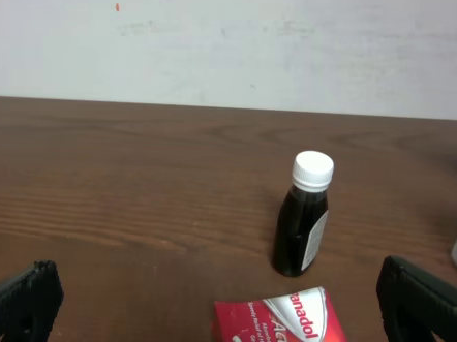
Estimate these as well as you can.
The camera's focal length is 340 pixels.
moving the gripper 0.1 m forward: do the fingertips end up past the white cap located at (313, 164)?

no

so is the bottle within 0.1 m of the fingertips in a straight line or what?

no

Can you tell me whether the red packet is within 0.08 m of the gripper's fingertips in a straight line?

no

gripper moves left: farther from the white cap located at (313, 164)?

yes

